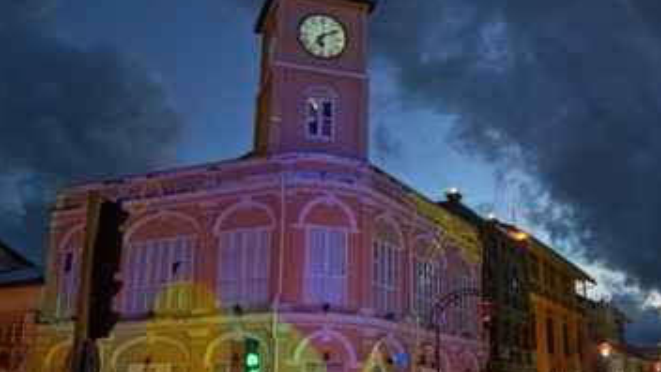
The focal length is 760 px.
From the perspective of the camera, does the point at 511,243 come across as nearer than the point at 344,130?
No

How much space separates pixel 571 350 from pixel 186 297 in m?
39.0

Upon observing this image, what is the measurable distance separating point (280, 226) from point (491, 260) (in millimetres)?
20008

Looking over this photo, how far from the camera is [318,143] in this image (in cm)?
3097

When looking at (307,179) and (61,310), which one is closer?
(307,179)

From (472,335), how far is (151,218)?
16.6 m

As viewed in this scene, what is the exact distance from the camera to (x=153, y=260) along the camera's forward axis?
3059 centimetres

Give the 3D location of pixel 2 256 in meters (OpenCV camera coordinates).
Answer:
(-19.79, 4.30, 48.90)

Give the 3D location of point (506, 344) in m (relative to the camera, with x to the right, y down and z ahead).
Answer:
(10.36, 9.39, 44.11)

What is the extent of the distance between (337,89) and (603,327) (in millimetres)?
56132

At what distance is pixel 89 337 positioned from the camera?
8714 millimetres

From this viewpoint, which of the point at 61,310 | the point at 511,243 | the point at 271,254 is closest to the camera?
the point at 271,254

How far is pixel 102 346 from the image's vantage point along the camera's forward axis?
30.4 m

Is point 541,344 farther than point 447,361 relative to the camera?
Yes

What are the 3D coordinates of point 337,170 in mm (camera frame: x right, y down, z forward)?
(263, -586, 28159)

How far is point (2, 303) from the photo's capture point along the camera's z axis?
3580 cm

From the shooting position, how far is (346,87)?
31904mm

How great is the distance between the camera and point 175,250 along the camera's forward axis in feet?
99.1

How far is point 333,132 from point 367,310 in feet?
25.7

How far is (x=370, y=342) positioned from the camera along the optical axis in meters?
27.7

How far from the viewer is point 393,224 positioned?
30.3 m

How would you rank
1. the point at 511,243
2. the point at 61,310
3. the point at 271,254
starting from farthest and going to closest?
the point at 511,243 → the point at 61,310 → the point at 271,254

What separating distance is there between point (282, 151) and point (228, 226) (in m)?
3.77
